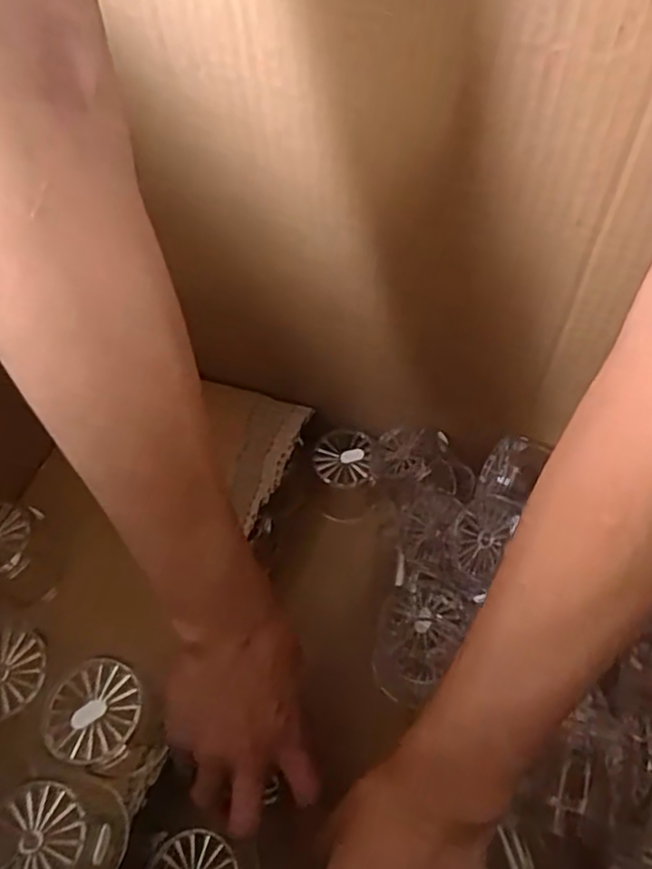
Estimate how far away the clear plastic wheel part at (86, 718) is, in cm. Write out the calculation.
Opposite edges: (92, 658), (92, 765)
Actual span ≈ 5.6 cm
Span in pixels = 765 − 658 = 107 px
Focal length ≈ 660 px
Distance from the camera = focal length × actual span ÷ span in pixels = 660 × 5.6 ÷ 107 = 34.5 cm
